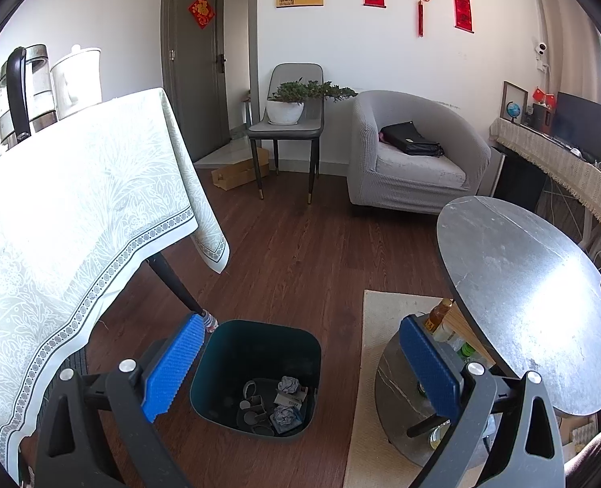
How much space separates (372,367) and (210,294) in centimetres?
63.6

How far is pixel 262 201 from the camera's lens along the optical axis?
1.455 meters

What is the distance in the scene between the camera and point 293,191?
1.560m

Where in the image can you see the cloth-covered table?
(82, 205)

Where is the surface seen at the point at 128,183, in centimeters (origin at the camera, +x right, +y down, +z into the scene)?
(-27.2, -9.6, 31.3)

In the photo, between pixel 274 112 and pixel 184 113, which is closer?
pixel 274 112

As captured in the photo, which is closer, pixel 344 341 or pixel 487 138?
pixel 344 341

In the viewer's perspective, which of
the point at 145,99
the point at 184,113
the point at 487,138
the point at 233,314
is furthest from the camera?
the point at 184,113

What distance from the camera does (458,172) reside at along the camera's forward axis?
999 mm

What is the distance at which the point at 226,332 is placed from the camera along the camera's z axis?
47.7 centimetres

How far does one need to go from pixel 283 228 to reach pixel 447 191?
33.50 inches

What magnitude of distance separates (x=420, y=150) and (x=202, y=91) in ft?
6.783

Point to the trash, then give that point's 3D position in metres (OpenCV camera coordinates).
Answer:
(284,401), at (-0.042, 0.423, 0.562)

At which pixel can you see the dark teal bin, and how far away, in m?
[258, 377], 0.619 m

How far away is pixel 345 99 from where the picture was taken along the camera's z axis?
1386 mm

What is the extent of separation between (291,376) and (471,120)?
1858mm

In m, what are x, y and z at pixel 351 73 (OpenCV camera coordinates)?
(0.335, -1.113, 1.300)

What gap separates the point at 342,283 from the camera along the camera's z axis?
93.7 cm

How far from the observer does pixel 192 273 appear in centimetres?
97.5

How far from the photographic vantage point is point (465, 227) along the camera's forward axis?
0.323 metres
